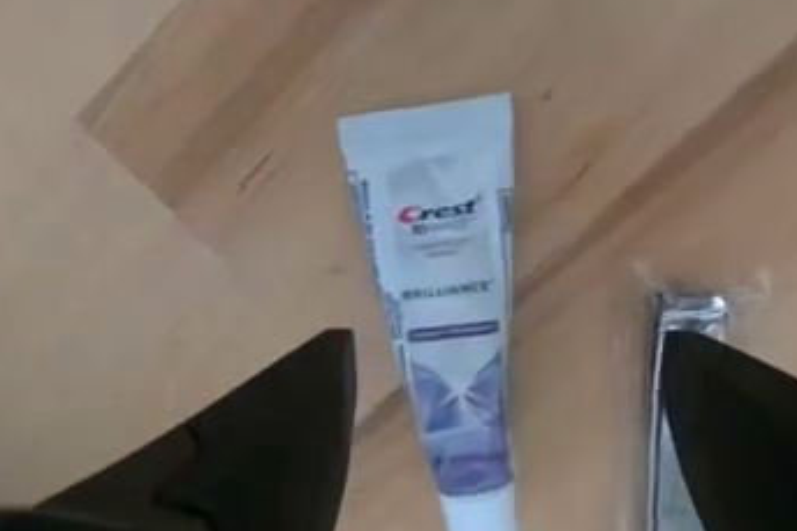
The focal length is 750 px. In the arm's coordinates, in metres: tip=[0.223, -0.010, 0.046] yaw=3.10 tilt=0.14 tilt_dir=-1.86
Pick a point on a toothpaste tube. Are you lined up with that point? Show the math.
Toothpaste tube: pixel (452, 353)
Where the gripper would land: (493, 297)
Gap right in the image ~ -0.009 m
Gap up in the image ~ -0.010 m
Image right, in the arm's axes = (cos(yaw), sin(yaw)) = (cos(3.10), sin(3.10)) = (-0.999, 0.042)
Image up, in the arm's axes = (-sin(yaw), cos(yaw)) = (-0.042, -0.999)
Move = gap right * image right + gap up * image up = -0.009 * (-0.999, 0.042) + (-0.010) * (-0.042, -0.999) = (0.009, 0.010) m
Goal = tip + move = (0.223, -0.010) + (0.009, 0.010) = (0.232, 0.000) m
Distance to move = sqrt(0.009**2 + 0.010**2) = 0.013 m
Lined up (within 0.02 m)? 0.013 < 0.02, so yes
